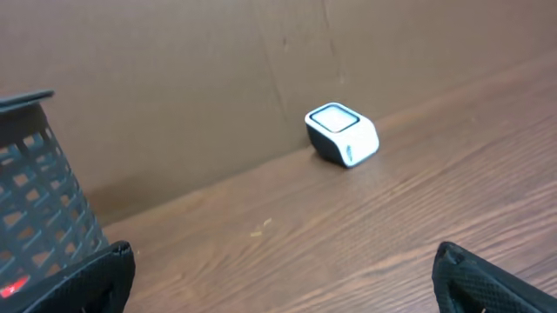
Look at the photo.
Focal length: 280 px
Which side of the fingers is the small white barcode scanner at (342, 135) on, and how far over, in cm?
11.0 right
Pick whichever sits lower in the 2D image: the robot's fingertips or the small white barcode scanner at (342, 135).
The robot's fingertips.
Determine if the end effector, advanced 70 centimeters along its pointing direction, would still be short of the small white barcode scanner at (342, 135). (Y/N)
N.
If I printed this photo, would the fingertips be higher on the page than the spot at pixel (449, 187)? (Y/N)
N.
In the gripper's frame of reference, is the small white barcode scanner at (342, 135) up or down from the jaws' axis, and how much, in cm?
11.4 down
